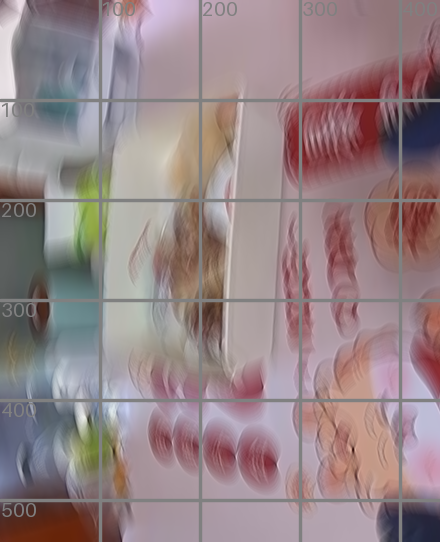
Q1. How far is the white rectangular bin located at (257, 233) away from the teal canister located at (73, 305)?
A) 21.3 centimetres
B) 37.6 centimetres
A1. B)

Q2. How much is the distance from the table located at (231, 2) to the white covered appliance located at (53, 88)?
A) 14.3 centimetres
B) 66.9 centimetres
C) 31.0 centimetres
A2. C)

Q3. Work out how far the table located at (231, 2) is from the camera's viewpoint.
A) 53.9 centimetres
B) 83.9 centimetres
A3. A)

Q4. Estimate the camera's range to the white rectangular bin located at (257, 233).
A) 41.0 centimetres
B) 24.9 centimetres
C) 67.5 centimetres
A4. A)

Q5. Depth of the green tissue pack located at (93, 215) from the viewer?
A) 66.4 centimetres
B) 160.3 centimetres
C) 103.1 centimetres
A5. A)

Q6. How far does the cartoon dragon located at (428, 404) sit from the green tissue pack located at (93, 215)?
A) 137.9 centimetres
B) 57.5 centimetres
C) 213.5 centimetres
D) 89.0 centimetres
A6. B)

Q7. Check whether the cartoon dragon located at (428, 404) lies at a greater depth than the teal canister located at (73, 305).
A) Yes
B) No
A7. B)

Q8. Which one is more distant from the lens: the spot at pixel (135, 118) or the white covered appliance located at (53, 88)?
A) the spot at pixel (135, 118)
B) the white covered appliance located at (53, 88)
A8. A)

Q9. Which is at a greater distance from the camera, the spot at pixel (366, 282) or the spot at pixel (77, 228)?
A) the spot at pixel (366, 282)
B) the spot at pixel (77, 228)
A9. B)

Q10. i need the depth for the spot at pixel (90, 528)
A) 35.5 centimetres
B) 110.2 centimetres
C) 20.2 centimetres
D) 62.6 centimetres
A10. D)

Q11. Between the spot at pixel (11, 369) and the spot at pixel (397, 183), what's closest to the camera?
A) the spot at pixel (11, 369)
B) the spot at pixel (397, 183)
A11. B)

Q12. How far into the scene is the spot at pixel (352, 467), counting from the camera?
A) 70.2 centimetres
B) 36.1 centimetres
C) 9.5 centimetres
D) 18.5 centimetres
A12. B)

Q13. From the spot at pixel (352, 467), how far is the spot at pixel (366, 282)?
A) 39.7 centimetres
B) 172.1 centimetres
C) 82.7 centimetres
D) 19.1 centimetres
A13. D)

